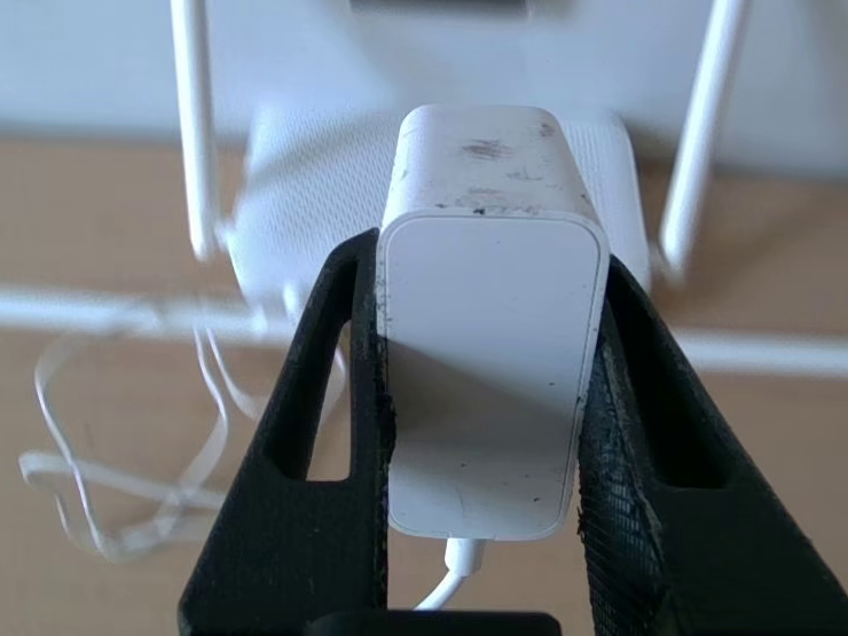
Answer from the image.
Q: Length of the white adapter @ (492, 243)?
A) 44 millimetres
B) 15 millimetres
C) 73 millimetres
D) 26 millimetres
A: C
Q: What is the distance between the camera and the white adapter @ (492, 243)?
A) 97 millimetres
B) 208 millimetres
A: A
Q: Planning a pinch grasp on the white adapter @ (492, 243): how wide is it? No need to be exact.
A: 30 millimetres.
